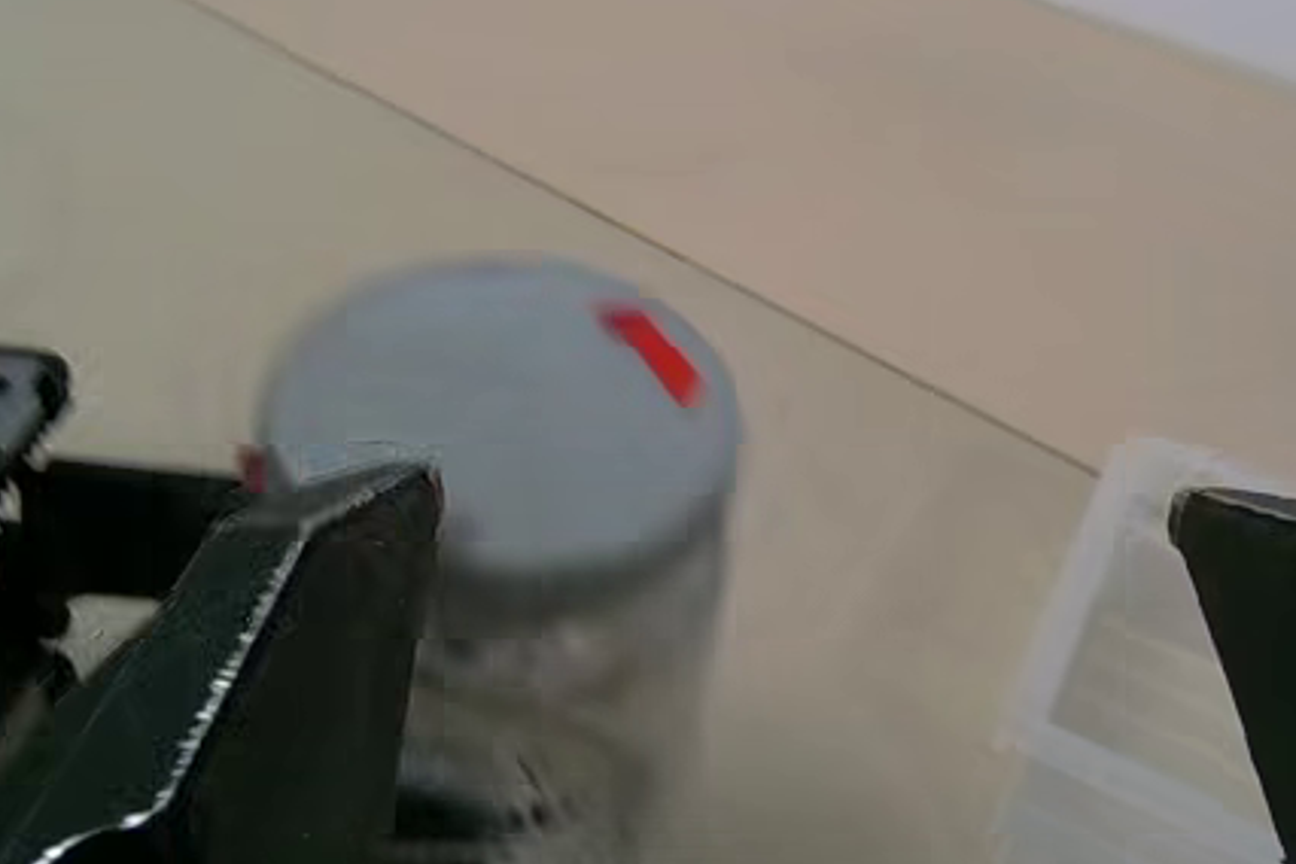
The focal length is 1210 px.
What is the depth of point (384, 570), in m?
0.087
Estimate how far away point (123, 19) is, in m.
0.486
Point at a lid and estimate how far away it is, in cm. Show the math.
Pixel: (570, 409)
Endpoints: (263, 418), (737, 418)
Size in pixels = 737 − 263 = 474 px
True size ≈ 4.8 cm
Distance = focal length × true size ÷ size in pixels = 1210 × 4.8 ÷ 474 = 12.3 cm
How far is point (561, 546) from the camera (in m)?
0.112
